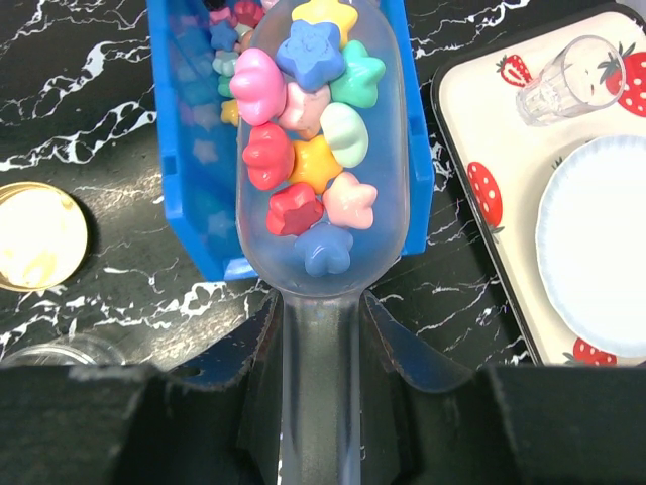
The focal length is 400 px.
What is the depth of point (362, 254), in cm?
13.6
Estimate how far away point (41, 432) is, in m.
0.03
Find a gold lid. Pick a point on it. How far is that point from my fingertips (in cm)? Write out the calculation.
Where the fingertips would meet: at (322, 298), depth: about 14.9 cm
Gold lid: at (43, 227), depth: about 31.6 cm
Ahead = object depth - fingertip depth = 31.6 - 14.9 = 16.7 cm
Right of the fingertips: about -22.7 cm
Down from the fingertips: about -3.5 cm
Straight-line distance = sqrt(ahead^2 + right^2 + down^2) = sqrt(16.7^2 + (-22.7)^2 + (-3.5)^2) = 28.4 cm
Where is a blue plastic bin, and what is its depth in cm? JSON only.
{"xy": [198, 151], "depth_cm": 25.5}
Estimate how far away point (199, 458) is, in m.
0.05
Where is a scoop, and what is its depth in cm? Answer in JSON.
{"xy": [321, 439], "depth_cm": 12.6}
